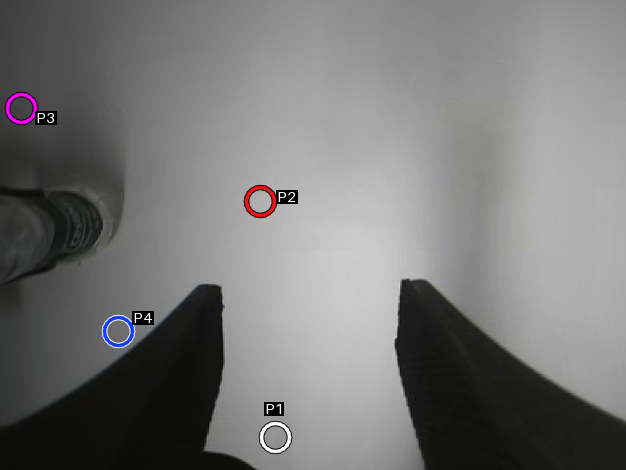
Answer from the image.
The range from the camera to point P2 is 33.7 cm.
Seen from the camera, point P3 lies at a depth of 34.9 cm.
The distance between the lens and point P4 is 35.8 cm.
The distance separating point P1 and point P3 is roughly 30.1 cm.
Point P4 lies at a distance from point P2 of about 14.5 cm.
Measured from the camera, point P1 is 35.4 cm away.
